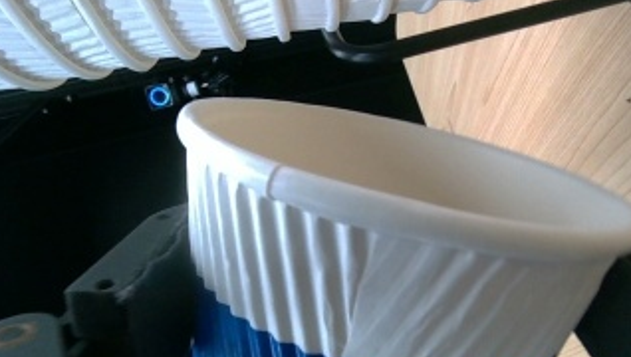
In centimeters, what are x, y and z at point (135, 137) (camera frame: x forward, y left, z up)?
(138.8, 55.6, 12.5)

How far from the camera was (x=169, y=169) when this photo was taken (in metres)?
1.343

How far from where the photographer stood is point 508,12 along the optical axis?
0.139 meters

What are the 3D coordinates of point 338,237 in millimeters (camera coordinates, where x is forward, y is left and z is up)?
(47, -3, -6)

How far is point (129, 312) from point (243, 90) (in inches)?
52.94

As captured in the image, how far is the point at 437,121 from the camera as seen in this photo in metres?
0.490

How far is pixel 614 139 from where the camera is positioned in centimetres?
19.8

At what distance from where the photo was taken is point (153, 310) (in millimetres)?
68

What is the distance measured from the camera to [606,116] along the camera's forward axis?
20.1 cm

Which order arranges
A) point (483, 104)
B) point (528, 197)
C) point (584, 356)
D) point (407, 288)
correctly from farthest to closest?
point (483, 104), point (584, 356), point (528, 197), point (407, 288)

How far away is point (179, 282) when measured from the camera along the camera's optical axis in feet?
0.244

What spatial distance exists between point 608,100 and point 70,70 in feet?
0.721

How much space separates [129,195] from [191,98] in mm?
352

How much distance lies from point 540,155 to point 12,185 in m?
1.565

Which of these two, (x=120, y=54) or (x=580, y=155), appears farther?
(x=580, y=155)

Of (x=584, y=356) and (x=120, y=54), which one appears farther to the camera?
(x=584, y=356)

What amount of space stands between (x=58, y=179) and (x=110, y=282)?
153.0cm

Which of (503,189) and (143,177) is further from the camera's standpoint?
(143,177)

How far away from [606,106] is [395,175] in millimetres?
147

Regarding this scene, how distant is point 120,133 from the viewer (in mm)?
1404

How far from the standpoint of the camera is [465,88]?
380mm

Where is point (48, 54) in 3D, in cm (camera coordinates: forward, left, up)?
(12.2, 7.1, 3.3)

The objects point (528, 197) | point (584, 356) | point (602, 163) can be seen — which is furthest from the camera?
point (584, 356)
